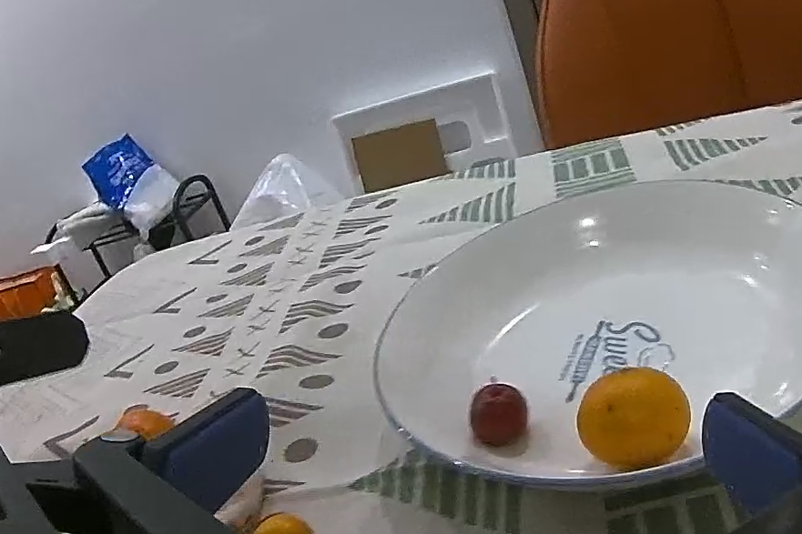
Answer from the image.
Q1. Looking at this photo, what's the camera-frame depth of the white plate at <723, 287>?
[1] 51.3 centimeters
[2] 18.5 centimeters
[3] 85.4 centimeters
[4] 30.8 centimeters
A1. [4] 30.8 centimeters

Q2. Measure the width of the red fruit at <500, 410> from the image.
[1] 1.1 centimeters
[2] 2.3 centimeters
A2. [2] 2.3 centimeters

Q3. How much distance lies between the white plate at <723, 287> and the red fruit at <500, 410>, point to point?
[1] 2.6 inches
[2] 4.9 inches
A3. [2] 4.9 inches

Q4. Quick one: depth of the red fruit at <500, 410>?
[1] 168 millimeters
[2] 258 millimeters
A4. [2] 258 millimeters

